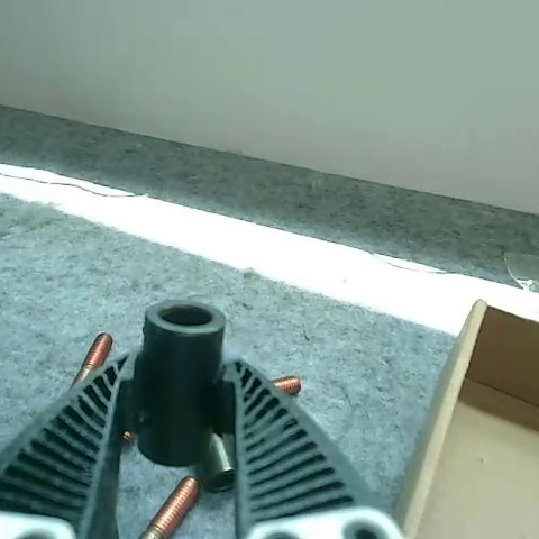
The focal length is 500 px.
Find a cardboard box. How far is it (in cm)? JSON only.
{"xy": [478, 472], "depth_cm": 22.9}
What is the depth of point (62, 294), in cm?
32.2
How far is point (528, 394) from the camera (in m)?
0.257
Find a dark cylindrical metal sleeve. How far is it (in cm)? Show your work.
Location: (180, 356)
Endpoints: (165, 463), (185, 301)
Size in pixels = √((185 - 165)² + (463 - 301)²) = 163 px
True size ≈ 4.0 cm
Distance from the camera = focal length × true size / size in pixels = 500 × 4.0 / 163 = 12.3 cm
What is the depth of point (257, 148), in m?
0.484
